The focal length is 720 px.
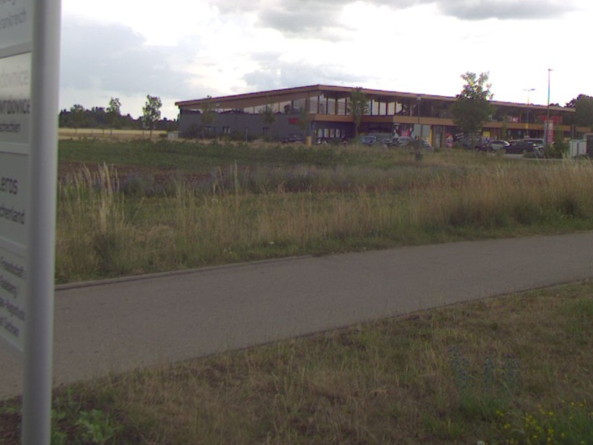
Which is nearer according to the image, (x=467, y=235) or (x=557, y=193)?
(x=467, y=235)

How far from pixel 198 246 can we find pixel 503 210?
19.0 ft

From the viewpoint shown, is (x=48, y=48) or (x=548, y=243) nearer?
(x=48, y=48)

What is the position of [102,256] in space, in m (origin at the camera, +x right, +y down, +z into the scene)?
(-2.08, 0.34, 7.70)

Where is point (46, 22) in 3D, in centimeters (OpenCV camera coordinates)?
(-79, -60, 217)

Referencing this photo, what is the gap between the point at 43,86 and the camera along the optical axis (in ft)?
7.22

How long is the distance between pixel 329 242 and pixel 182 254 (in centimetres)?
204

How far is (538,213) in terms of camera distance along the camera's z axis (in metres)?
12.6

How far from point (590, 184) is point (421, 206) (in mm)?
4645

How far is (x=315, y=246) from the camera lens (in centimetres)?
908

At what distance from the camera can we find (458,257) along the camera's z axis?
8.65 metres

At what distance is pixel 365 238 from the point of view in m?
9.68

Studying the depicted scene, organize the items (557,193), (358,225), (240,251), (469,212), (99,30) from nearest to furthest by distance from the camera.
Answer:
(99,30), (240,251), (358,225), (469,212), (557,193)

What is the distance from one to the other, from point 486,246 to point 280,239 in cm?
273

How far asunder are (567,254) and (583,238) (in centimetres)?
201

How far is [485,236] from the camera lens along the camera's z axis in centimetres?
1086

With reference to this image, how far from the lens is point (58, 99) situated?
2253 millimetres

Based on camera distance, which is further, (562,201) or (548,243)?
(562,201)

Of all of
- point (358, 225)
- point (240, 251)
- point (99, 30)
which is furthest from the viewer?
point (358, 225)

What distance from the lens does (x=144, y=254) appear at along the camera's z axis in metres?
8.42

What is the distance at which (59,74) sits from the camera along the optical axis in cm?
224

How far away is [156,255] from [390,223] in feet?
12.6

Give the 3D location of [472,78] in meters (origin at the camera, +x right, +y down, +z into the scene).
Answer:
(14.88, -11.87, 61.48)
